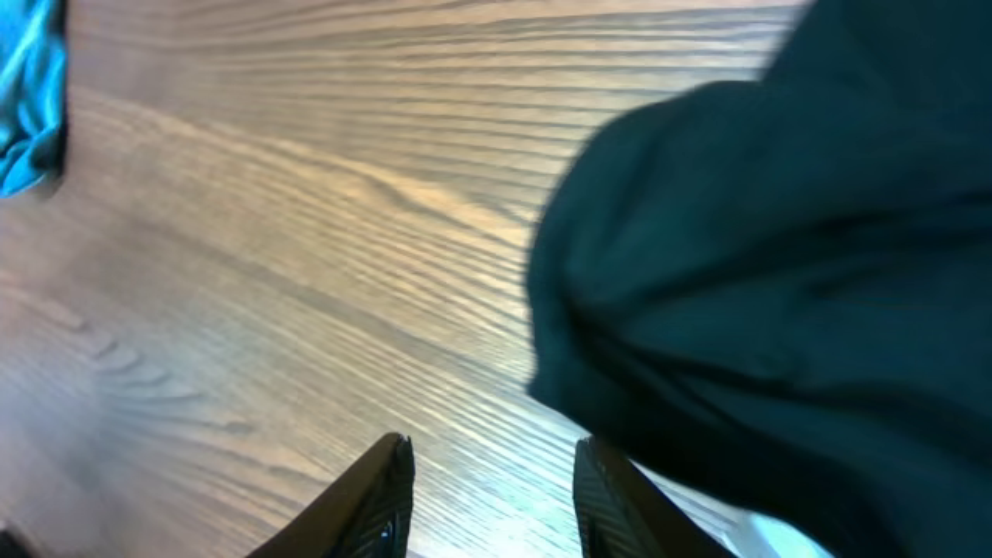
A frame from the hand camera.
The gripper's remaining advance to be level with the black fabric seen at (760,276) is 9 centimeters.
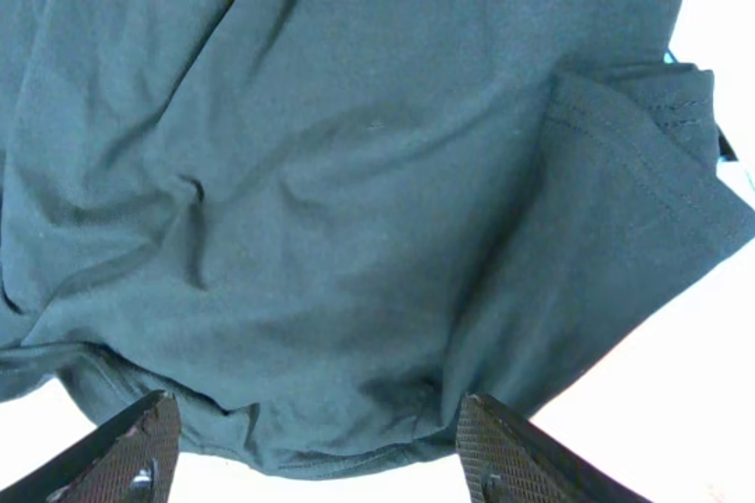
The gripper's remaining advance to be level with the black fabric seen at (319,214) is 15 centimeters.
